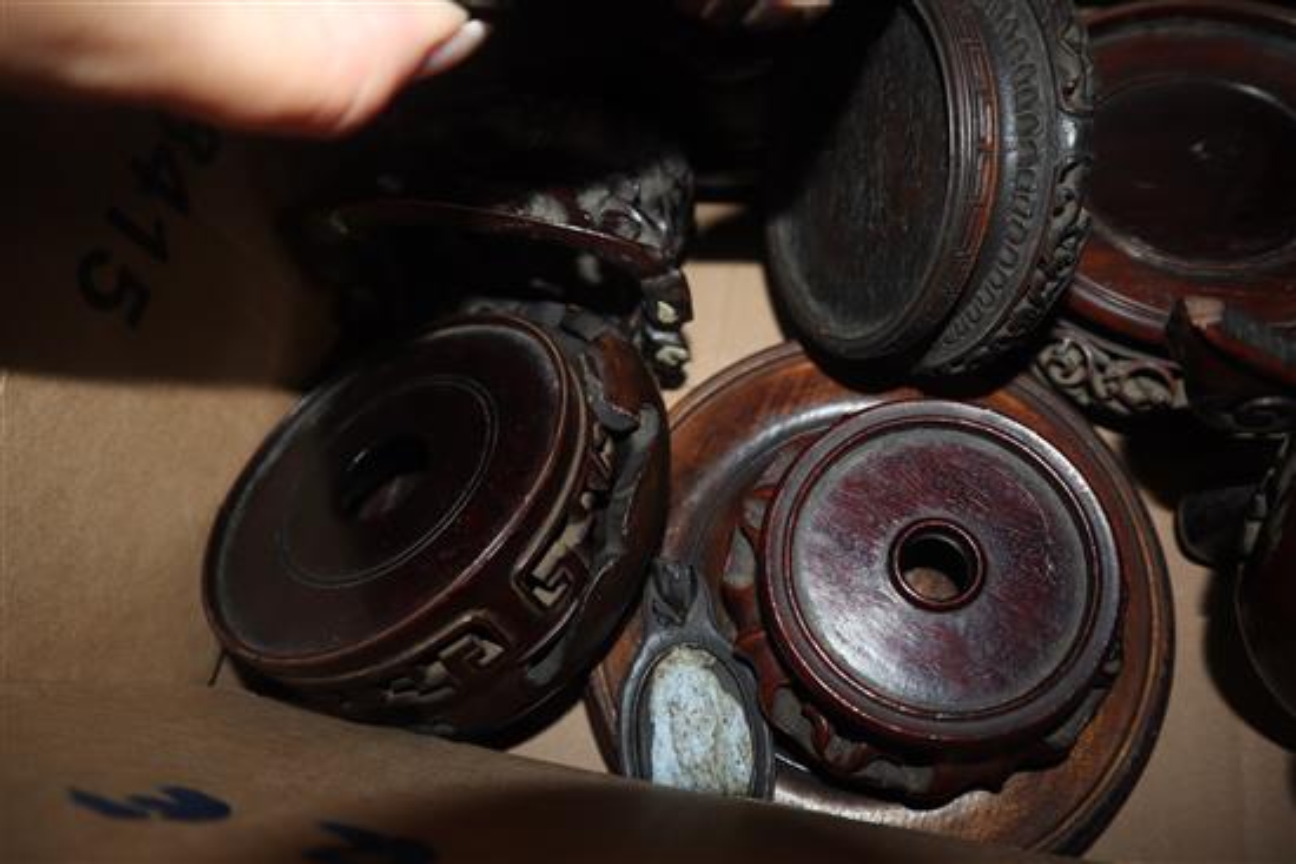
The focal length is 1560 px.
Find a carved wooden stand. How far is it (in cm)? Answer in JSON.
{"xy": [924, 596], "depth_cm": 36.5}
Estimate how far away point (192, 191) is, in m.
0.38
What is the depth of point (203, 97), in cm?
25.8
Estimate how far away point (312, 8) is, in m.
0.26
